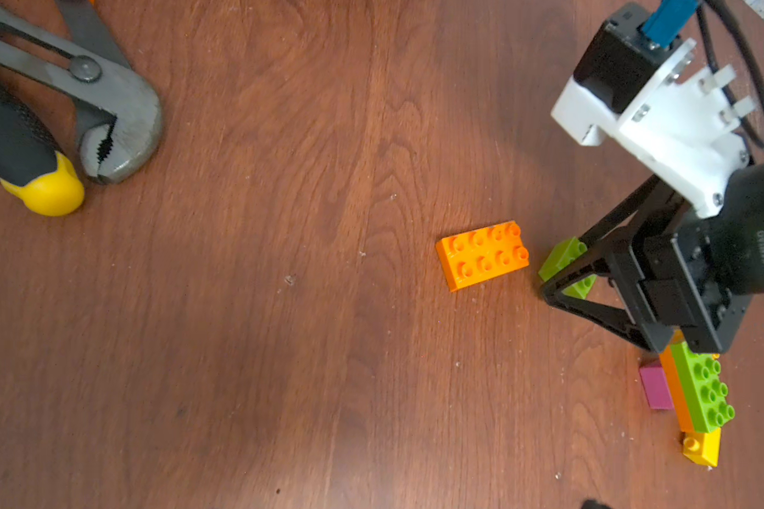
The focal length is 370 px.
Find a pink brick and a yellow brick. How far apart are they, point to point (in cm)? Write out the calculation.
Pink brick: at (654, 387), depth ≈ 29.8 cm
Yellow brick: at (702, 448), depth ≈ 29.9 cm
Offset across the image ≈ 6.0 cm
Depth offset = 29.9 - 29.8 = 0.1 cm
Straight-line distance = sqrt(offset across the image^2 + depth offset^2) = sqrt(6.0^2 + 0.1^2) = 6.0 cm
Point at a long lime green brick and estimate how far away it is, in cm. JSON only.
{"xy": [702, 389], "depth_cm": 28.8}
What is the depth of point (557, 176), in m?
0.301
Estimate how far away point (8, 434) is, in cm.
14.9
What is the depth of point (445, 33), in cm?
28.0
